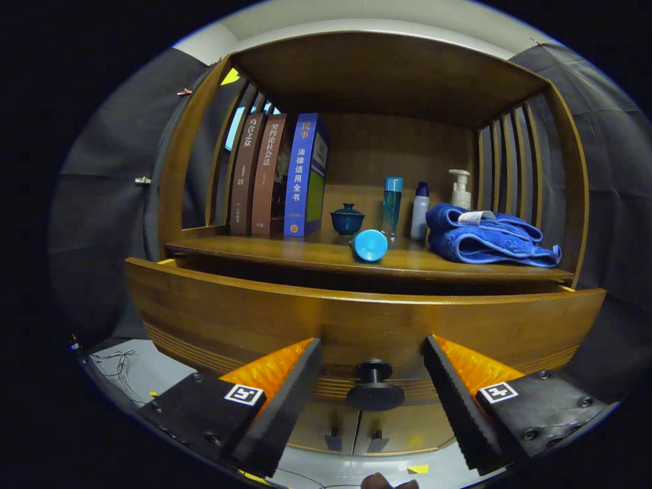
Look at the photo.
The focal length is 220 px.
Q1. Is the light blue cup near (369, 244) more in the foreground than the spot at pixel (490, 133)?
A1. Yep.

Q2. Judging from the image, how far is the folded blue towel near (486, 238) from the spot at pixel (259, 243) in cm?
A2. 27.8 centimetres.

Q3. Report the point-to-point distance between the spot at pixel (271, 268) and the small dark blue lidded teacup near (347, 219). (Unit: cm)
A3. 23.3 centimetres.

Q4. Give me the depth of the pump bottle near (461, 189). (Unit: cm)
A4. 38.6 centimetres.

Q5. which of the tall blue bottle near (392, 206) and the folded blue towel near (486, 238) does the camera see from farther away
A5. The tall blue bottle.

